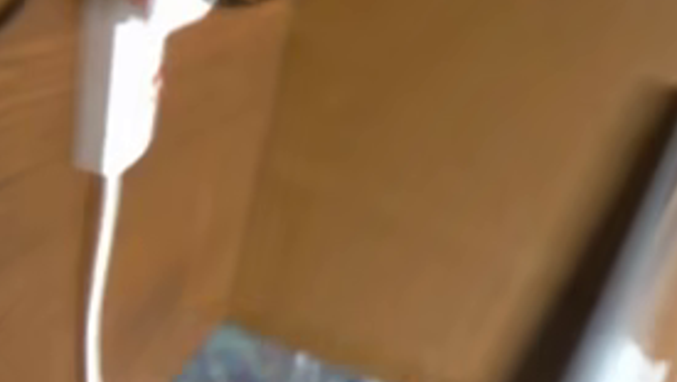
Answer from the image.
Which is farther away in this picture, the spot at (x=281, y=240) or the spot at (x=193, y=6)? The spot at (x=281, y=240)
Which is farther away in this picture, the spot at (x=318, y=299) or the spot at (x=158, y=346)? The spot at (x=318, y=299)
Which is farther away in this picture, the spot at (x=262, y=331) or the spot at (x=387, y=62)? The spot at (x=262, y=331)
Please report the distance between the lens and the spot at (x=308, y=264). No need to be exact. Approximately 96 cm
How far from the spot at (x=281, y=240) is the spot at (x=318, y=299)? No need to be exact. Approximately 9 cm
Roughly how far is the spot at (x=158, y=346) from the spot at (x=193, y=6) in the actual scene? No need to be exact. Approximately 42 cm
